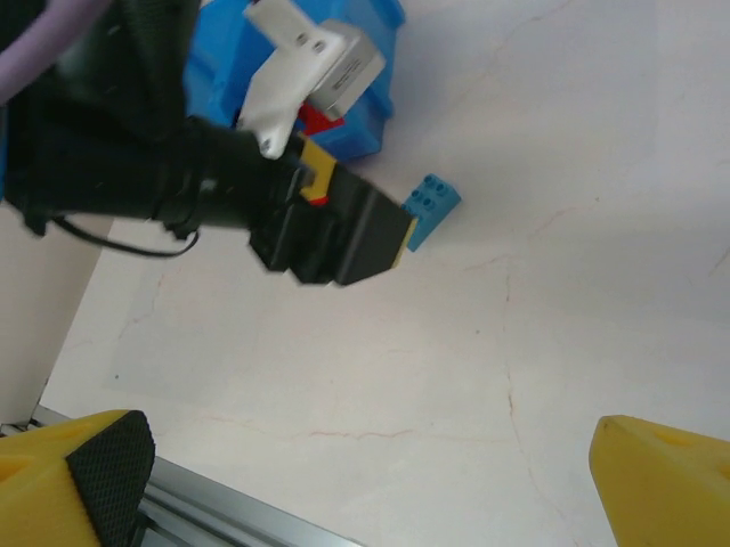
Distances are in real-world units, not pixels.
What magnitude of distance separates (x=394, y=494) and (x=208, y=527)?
0.202 metres

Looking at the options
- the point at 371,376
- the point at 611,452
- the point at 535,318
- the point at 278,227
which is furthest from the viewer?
the point at 371,376

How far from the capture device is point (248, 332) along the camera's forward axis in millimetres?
470

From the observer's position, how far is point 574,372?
0.293m

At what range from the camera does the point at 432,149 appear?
42.7cm

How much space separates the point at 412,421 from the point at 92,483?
0.944 ft

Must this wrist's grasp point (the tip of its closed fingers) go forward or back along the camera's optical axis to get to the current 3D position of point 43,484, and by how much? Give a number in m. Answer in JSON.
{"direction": "back", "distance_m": 0.029}

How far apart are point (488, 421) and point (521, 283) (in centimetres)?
10.3

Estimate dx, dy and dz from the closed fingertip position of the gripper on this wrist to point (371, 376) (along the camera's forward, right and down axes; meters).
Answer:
(0.279, 0.006, 0.052)

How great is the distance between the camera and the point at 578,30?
388 mm

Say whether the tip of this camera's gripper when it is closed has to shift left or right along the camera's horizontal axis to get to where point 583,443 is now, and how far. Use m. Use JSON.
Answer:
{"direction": "right", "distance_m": 0.136}

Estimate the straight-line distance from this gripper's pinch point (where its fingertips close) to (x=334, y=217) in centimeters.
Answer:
15.5

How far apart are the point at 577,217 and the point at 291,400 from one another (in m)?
0.285

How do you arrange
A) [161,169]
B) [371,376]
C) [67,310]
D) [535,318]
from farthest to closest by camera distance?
[67,310] → [371,376] → [535,318] → [161,169]

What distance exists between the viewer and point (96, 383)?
592 mm

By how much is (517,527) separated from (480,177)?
0.871ft

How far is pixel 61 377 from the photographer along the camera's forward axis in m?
0.648

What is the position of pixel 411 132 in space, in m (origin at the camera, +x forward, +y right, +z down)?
(0.450, 0.048, -0.142)

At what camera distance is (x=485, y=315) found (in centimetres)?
34.0

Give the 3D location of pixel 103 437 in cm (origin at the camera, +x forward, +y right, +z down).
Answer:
(7.9, -4.6, 2.9)

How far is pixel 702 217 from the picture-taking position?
28.6cm

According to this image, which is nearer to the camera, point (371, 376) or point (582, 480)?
point (582, 480)

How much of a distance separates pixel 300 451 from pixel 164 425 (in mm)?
195

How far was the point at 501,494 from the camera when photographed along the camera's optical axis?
0.953 feet

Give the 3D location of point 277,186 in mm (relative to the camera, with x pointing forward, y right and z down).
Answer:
(239, -45, -47)

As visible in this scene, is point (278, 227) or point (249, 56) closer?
point (278, 227)

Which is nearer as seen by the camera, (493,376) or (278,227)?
(278,227)
